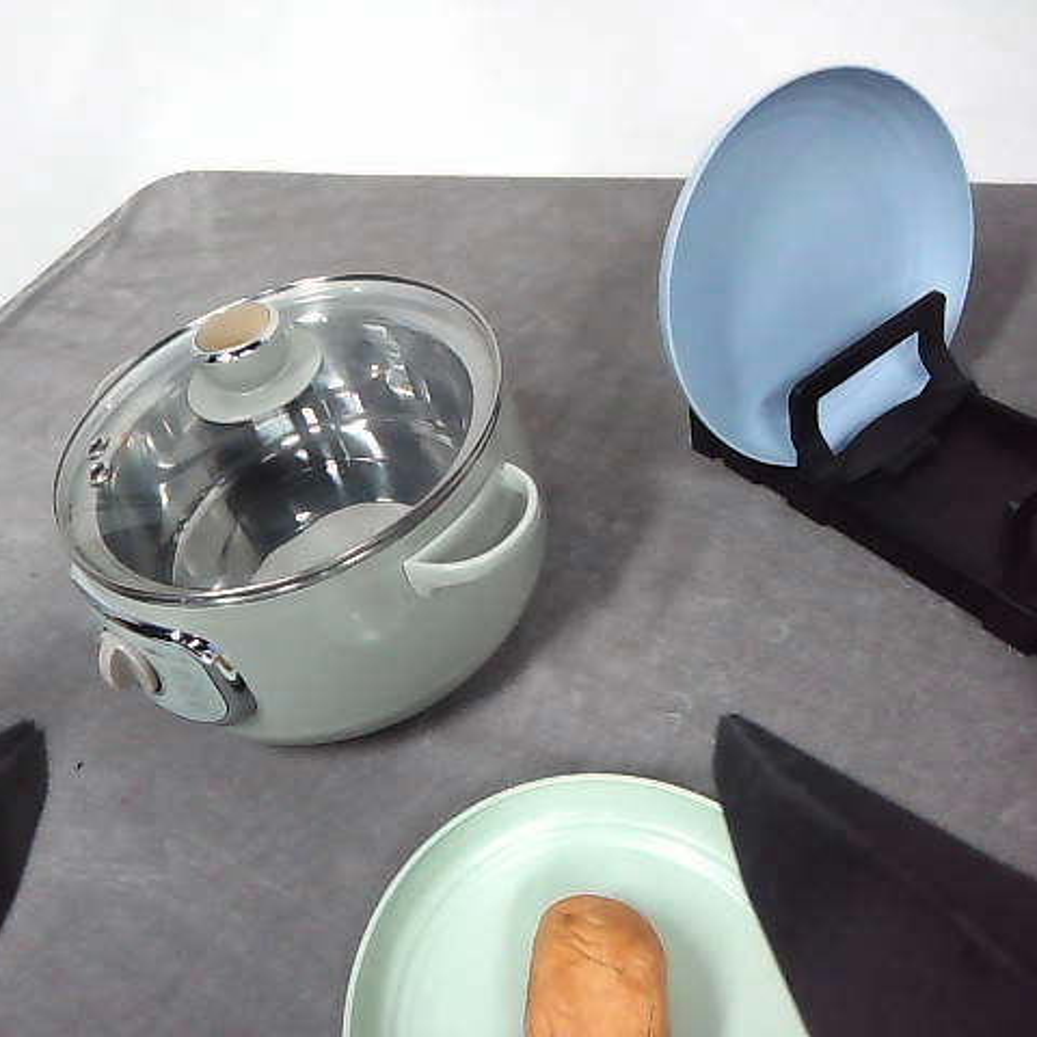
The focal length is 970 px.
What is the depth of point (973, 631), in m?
0.461
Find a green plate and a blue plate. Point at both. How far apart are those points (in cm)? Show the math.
Green plate: pixel (441, 962), depth ≈ 41.6 cm
Blue plate: pixel (822, 217), depth ≈ 51.9 cm
Offset in the image plane ≈ 40.4 cm
Depth offset = 51.9 − 41.6 = 10.3 cm
Straight-line distance = √(offset in the image plane² + depth offset²) = √(40.4² + 10.3²) = 41.7 cm
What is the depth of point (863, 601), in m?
0.488
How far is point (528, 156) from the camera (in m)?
0.869
